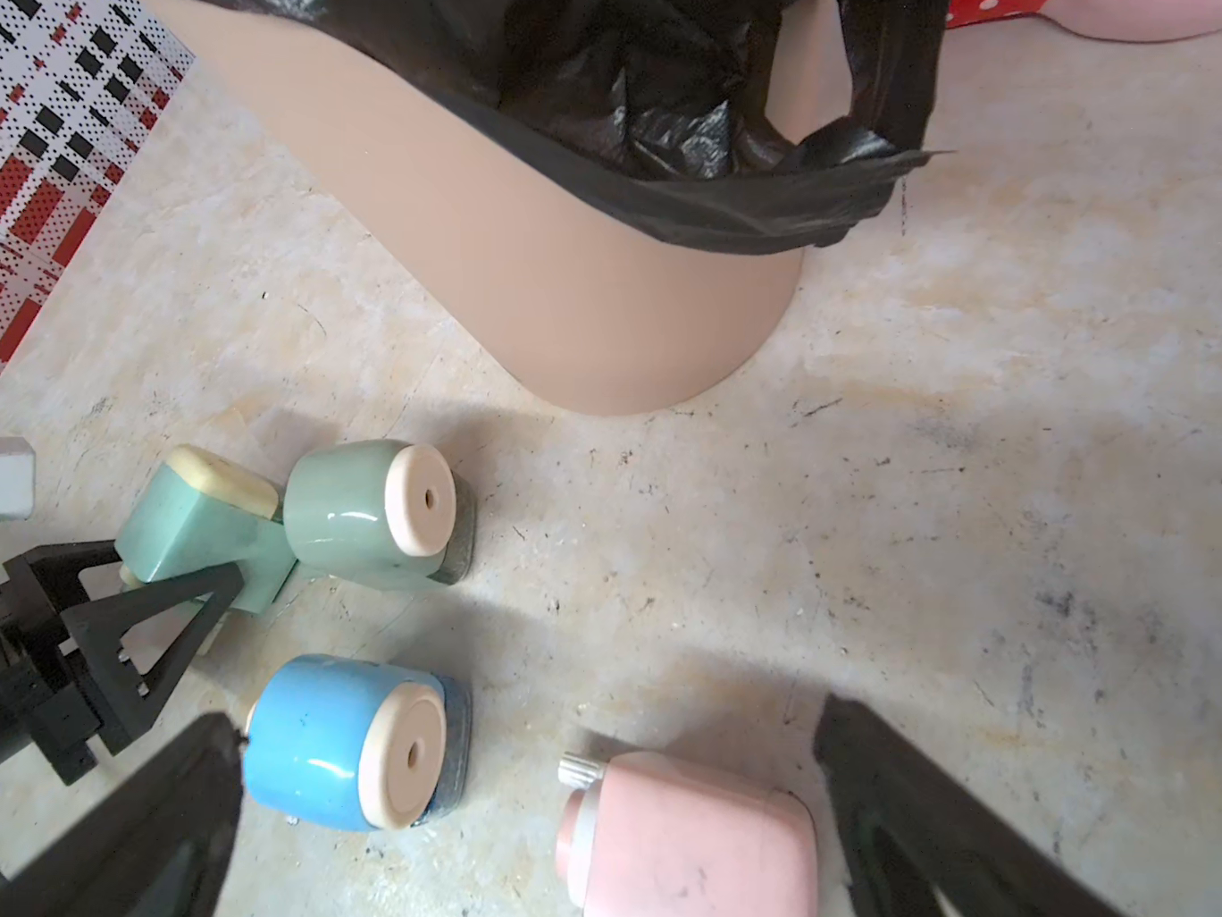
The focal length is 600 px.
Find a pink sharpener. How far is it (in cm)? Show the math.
Location: (690, 855)
Edges: (555, 853), (817, 853)
Apparent size = 817 - 555 = 262 px
Actual size ≈ 8.0 cm
Distance = focal length × actual size / apparent size = 600 × 8.0 / 262 = 18.3 cm
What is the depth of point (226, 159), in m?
0.606
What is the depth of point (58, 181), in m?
0.671
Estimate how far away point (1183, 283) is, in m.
0.259
